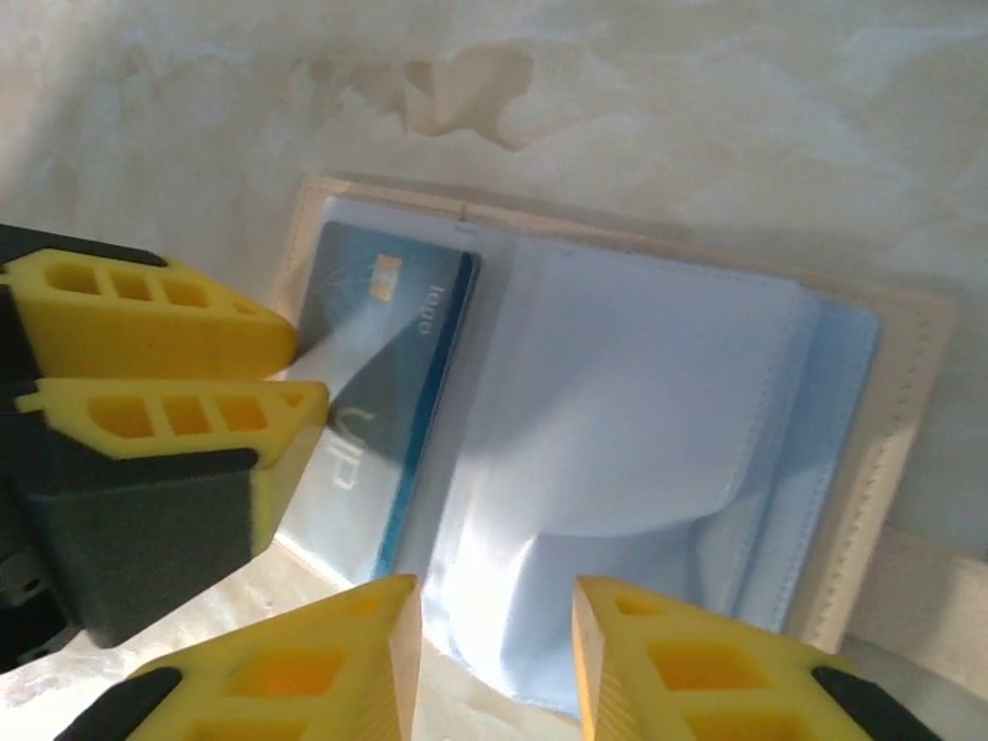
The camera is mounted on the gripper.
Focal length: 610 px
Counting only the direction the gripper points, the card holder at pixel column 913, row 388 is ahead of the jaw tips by 0.032 meters.
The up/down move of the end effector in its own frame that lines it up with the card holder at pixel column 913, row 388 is 0.021 meters up.
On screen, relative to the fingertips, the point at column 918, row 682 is lower.
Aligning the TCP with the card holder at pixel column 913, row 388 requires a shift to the right.
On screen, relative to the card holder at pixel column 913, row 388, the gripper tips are lower.
